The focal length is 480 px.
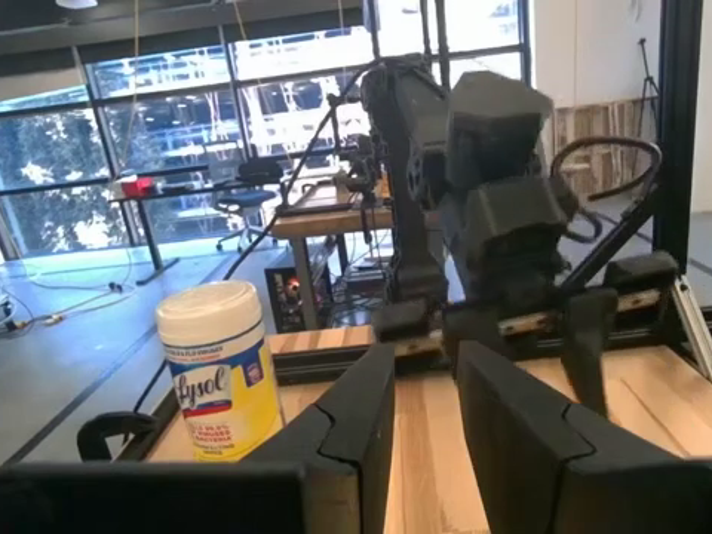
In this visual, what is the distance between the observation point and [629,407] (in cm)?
55.7

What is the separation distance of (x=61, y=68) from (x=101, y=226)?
150.3 centimetres

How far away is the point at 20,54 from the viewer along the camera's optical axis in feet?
15.17

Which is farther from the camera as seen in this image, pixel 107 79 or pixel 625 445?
pixel 107 79

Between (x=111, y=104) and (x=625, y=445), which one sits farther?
(x=111, y=104)

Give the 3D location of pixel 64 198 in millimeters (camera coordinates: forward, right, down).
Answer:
(4984, -2920, -691)

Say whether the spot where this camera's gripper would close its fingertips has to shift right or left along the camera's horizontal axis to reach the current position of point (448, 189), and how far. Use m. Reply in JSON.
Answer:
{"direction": "right", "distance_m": 0.055}

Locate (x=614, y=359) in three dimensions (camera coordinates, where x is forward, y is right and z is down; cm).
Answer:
(66.1, 37.1, 13.3)

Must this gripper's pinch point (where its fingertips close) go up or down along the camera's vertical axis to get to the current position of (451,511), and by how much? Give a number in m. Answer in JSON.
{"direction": "down", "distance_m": 0.217}

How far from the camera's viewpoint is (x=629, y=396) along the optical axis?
57.5 cm

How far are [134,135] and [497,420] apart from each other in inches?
211.22

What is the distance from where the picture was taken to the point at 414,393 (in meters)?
0.66

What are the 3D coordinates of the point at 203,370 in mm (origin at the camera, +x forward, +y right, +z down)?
(487, -151, 103)

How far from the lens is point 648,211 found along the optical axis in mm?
624

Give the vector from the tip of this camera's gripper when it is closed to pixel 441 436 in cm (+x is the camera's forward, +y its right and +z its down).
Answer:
(45.5, 8.5, 18.2)

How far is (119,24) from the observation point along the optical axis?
450.1cm

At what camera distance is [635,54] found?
4439 mm

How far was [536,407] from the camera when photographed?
0.234 ft

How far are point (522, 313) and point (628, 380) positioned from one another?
425 mm

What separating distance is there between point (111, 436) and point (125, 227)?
4.87 m

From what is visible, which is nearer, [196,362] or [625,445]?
[625,445]

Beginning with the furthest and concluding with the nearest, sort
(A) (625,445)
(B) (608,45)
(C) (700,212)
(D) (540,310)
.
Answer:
(B) (608,45) → (C) (700,212) → (D) (540,310) → (A) (625,445)

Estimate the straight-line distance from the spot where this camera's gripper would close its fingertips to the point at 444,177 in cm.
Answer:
28.3

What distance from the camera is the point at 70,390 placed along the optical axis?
2765mm

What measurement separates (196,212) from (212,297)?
4.57 metres

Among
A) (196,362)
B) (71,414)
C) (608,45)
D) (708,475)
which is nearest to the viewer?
(708,475)

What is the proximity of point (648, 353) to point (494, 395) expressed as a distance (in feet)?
2.35
